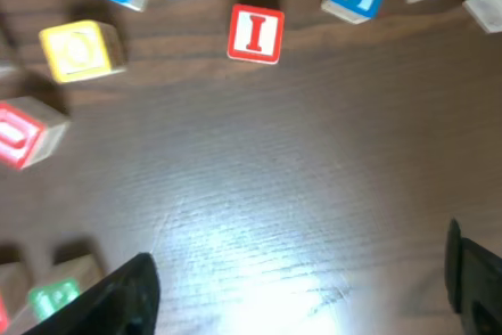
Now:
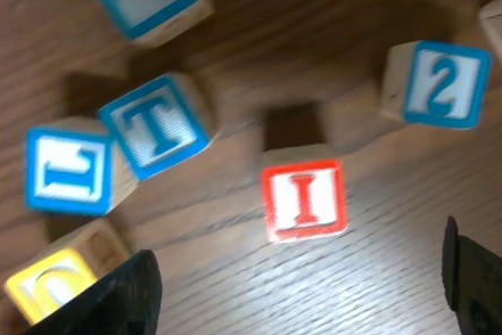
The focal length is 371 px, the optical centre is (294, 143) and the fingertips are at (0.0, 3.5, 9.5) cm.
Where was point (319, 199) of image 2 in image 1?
[265, 36]
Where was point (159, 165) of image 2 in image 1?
out of view
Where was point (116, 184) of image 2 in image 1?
out of view
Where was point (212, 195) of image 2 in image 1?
[193, 32]
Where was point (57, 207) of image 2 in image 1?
out of view
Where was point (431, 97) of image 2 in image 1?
out of view
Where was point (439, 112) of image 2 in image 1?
[353, 2]
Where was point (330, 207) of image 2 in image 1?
[271, 45]
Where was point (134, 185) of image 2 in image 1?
out of view
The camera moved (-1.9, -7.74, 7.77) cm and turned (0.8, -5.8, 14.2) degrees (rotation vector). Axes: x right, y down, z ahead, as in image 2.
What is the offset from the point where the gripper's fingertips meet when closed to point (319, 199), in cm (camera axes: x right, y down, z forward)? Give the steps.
Match in image 1: (265, 36)
Lens distortion: small
With the camera's turn undone = (265, 36) rotated by (-0.8, 5.8, -14.2) degrees = (278, 48)
Parallax in y = 48 - 199 = -151 px
Pixels from centre = 48 - 143 = -95 px
Depth = (focal length * move down - pixels from centre * move ahead) / parallax = (371 * (-7.74) - (-95) * 7.77) / (-151) = (-2871.54 - (-738.15)) / (-151) = -2133.39 / (-151) = 14.1 cm
Right of the camera = (x - centre x) * depth / focal length = (319 - 294) * 14.1 / 371 = 1.0 cm
Down from the camera = (y - centre y) * depth / focal length = (199 - 143) * 14.1 / 371 = 2.1 cm
Offset = (right, down, depth) - fingertips = (1.0, 2.1, 14.1) - (0.0, 3.5, 9.5) = (1.0, -1.4, 4.6) cm
Would closing now pinch that exact spot? no
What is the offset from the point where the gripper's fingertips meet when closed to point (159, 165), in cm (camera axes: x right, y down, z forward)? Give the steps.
Match in image 1: out of view, so can't triangulate
Depth ≈ 13.4 cm
Right of the camera = (x - centre x) * depth / focal length = (159 - 294) * 13.4 / 371 = -4.9 cm
Down from the camera = (y - centre y) * depth / focal length = (165 - 143) * 13.4 / 371 = 0.8 cm
Offset = (right, down, depth) - fingertips = (-4.9, 0.8, 13.4) - (0.0, 3.5, 9.5) = (-4.9, -2.7, 3.9) cm
Would closing now pinch that exact spot? no
